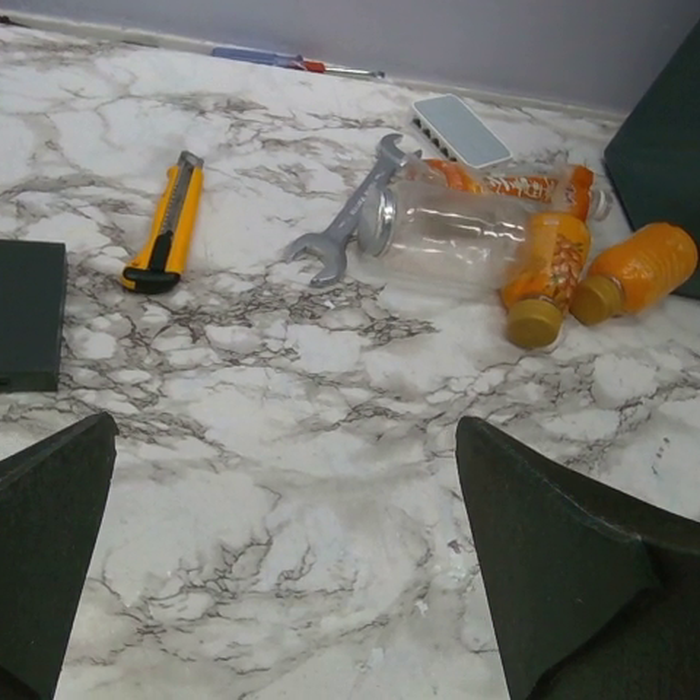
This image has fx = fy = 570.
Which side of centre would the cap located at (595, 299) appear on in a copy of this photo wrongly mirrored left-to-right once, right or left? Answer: left
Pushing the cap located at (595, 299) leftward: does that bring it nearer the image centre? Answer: yes
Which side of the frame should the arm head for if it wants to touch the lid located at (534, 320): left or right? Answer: right
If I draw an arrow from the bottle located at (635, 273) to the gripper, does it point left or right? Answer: left
